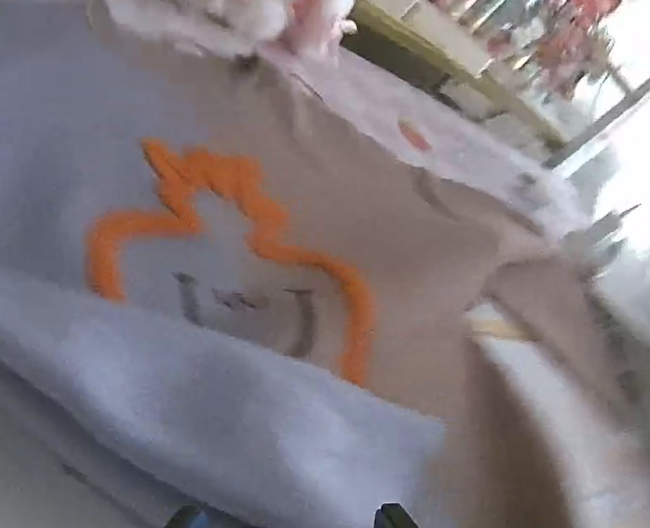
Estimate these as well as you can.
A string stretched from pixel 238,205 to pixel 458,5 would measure 49cm.
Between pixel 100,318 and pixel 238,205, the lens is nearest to pixel 100,318.
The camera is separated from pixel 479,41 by 70cm.
